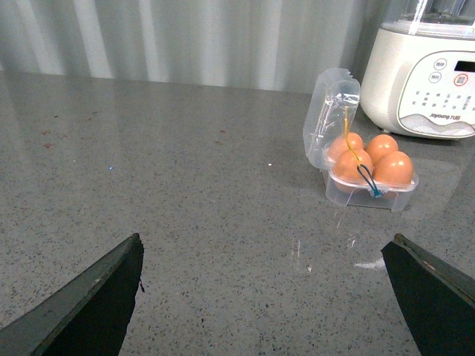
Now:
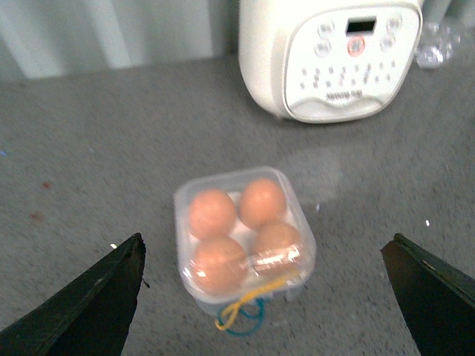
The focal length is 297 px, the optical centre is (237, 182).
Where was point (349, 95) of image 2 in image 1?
[449, 117]
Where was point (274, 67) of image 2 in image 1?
[395, 88]
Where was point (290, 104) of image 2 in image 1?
[401, 116]
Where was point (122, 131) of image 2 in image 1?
[270, 118]
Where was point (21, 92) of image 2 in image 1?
[199, 89]
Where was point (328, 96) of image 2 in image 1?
[432, 115]
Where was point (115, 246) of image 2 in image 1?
[271, 164]
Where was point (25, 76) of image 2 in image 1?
[201, 83]
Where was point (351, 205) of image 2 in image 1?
[442, 183]
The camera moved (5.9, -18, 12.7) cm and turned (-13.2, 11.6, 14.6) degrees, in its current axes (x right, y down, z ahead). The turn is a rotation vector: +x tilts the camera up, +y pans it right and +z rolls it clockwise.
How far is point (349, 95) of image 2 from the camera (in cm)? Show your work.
In image 1: (449, 117)
Lens distortion: small
With the camera's turn undone = (449, 117) rotated by (13.2, -11.6, -14.6) degrees = (354, 8)
Parallax in y = 8 - 95 = -87 px
Pixels from centre = 8 - 182 = -174 px
Depth = (focal length · move down - pixels from centre · move ahead) / parallax = (297 · (-18) - (-174) · 12.7) / (-87) = (-5346 - (-2209.8)) / (-87) = -3136.2 / (-87) = 36.0 cm
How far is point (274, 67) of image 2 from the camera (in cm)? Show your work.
In image 1: (395, 88)
Lens distortion: small
With the camera's turn undone = (395, 88) rotated by (13.2, -11.6, -14.6) degrees = (301, -16)
Parallax in y = -16 - 67 = -83 px
Pixels from centre = -16 - 182 = -198 px
Depth = (focal length · move down - pixels from centre · move ahead) / parallax = (297 · (-18) - (-198) · 12.7) / (-83) = (-5346 - (-2514.6)) / (-83) = -2831.4 / (-83) = 34.1 cm
